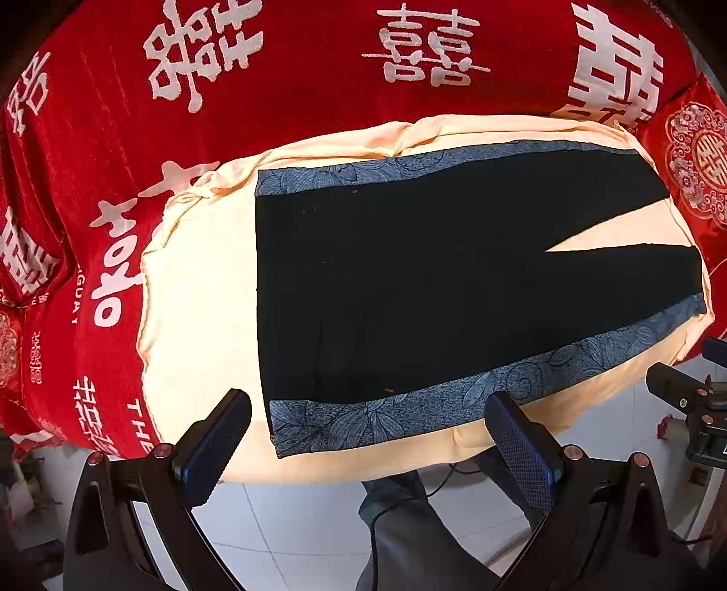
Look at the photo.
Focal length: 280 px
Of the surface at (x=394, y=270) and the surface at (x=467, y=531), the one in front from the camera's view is the surface at (x=394, y=270).
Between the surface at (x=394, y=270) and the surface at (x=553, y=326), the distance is 21.1 centimetres.
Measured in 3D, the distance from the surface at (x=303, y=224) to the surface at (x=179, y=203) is 26.8 centimetres.
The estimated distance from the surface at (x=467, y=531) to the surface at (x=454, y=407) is 86.2 centimetres.
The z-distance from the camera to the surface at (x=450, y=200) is 34.4 centimetres.
